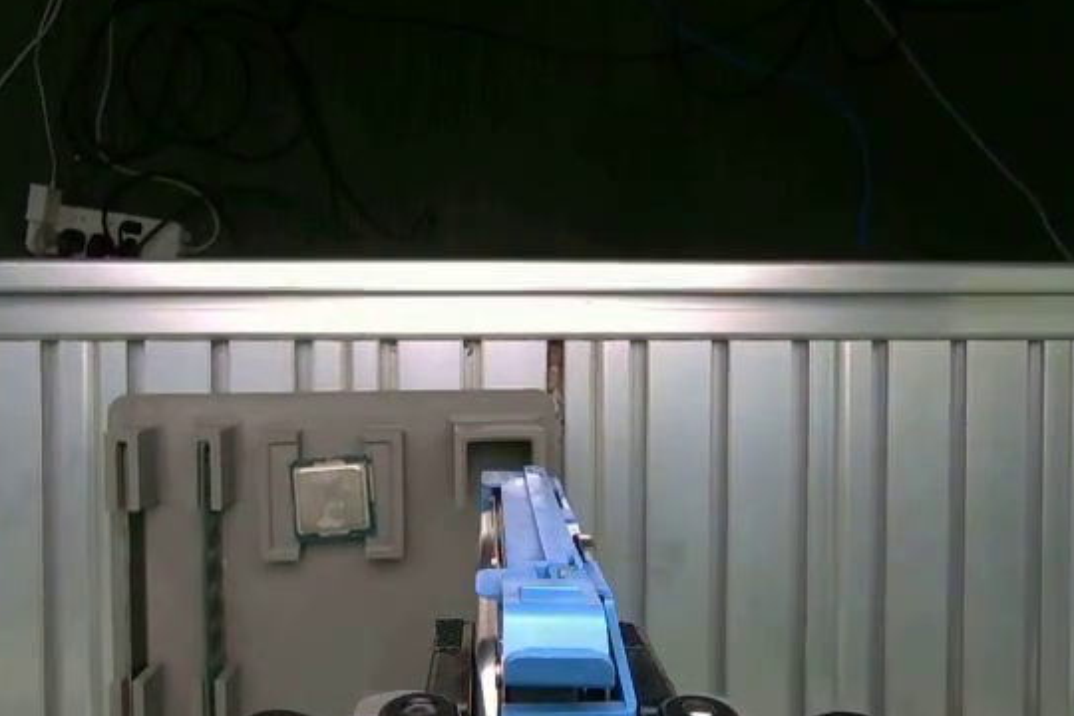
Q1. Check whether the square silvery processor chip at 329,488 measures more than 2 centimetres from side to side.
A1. Yes.

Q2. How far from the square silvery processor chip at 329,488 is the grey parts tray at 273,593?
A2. The grey parts tray at 273,593 and the square silvery processor chip at 329,488 sit about 6.0 centimetres from each other.

